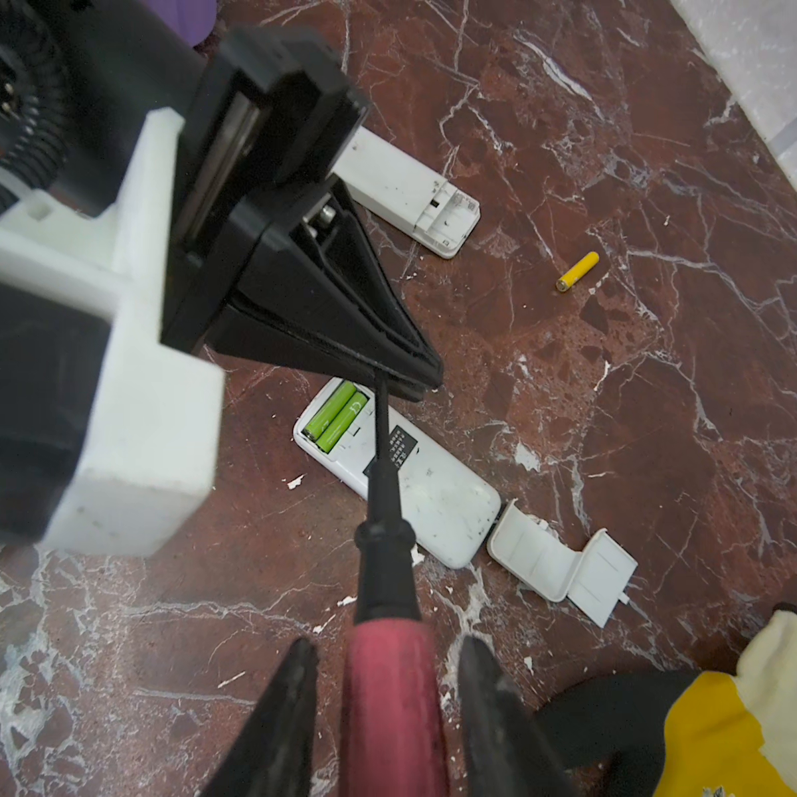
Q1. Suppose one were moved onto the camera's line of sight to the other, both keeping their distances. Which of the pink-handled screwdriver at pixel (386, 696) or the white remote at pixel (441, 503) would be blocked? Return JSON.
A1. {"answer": "the white remote"}

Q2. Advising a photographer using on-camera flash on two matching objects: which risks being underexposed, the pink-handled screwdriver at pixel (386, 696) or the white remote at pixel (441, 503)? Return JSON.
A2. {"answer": "the white remote"}

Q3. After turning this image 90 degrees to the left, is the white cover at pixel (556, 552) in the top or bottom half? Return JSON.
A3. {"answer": "top"}

